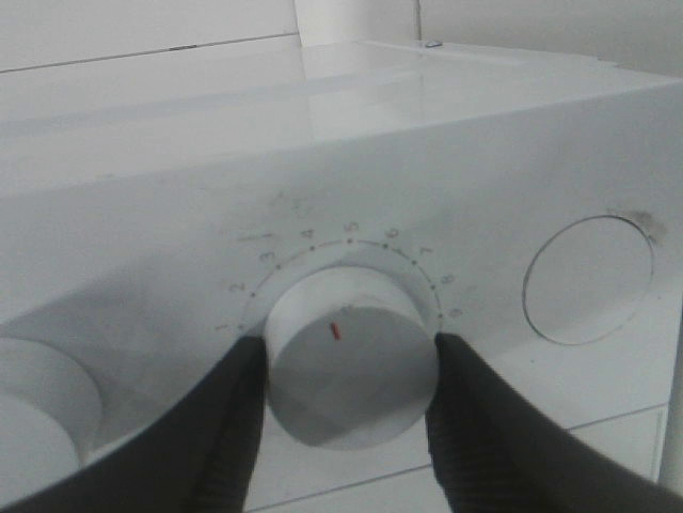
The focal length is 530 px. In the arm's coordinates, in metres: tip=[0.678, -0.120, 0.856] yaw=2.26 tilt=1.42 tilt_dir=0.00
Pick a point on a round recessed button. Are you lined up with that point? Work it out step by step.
Round recessed button: at (588, 280)
Spot straight below the gripper: (342, 374)
Error right in the picture ≈ -0.010 m, after correcting for the viewing angle (in raw pixels, the point is right of the landing spot)
Error up in the picture ≈ -0.004 m
Picture right, in the arm's axes = (cos(yaw), sin(yaw)) = (cos(2.26), sin(2.26)) = (-0.636, 0.772)
Picture up, in the arm's axes = (-sin(yaw), cos(yaw)) = (-0.772, -0.636)
Move = error right · picture right + error up · picture up = -0.010 · (-0.636, 0.772) + (-0.004) · (-0.772, -0.636) = (0.009, -0.005) m
New position = tip + move = (0.678, -0.120) + (0.009, -0.005) = (0.687, -0.125) m
Distance to move = √(0.009² + (-0.005)²) = 0.010 m
Lined up (within 0.02 m)? 0.010 < 0.02, so yes
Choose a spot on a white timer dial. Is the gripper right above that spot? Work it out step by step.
White timer dial: at (348, 358)
Spot straight below the gripper: (342, 374)
Error right in the picture ≈ -0.001 m
Error up in the picture ≈ 0.015 m
Picture right, in the arm's axes = (cos(yaw), sin(yaw)) = (cos(2.26), sin(2.26)) = (-0.636, 0.772)
Picture up, in the arm's axes = (-sin(yaw), cos(yaw)) = (-0.772, -0.636)
Move = error right · picture right + error up · picture up = -0.001 · (-0.636, 0.772) + 0.015 · (-0.772, -0.636) = (-0.011, -0.010) m
New position = tip + move = (0.678, -0.120) + (-0.011, -0.010) = (0.667, -0.130) m
Distance to move = √((-0.011)² + (-0.010)²) = 0.015 m
Lined up (within 0.02 m)? 0.015 < 0.02, so yes
